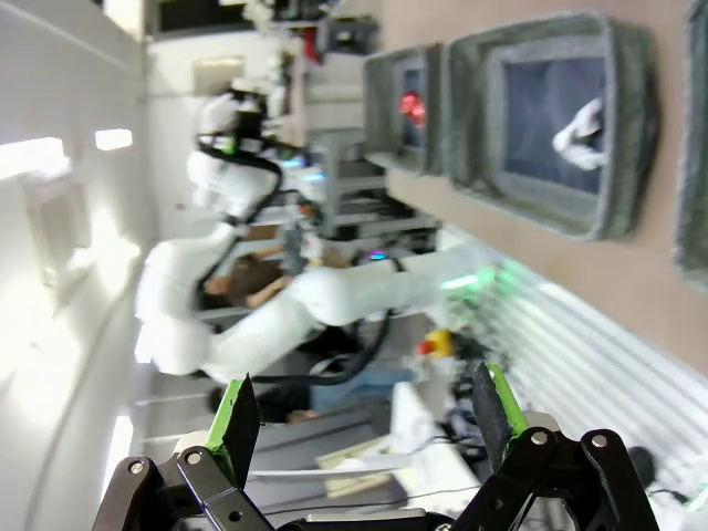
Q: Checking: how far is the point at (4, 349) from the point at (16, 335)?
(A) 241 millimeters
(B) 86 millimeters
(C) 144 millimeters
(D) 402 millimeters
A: C
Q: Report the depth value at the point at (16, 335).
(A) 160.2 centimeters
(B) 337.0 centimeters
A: A
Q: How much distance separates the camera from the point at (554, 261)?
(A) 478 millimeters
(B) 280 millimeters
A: A
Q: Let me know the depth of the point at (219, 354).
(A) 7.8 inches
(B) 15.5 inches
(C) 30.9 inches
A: C
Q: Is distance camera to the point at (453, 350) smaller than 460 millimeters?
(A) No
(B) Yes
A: A
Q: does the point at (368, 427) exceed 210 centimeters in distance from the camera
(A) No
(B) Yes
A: B
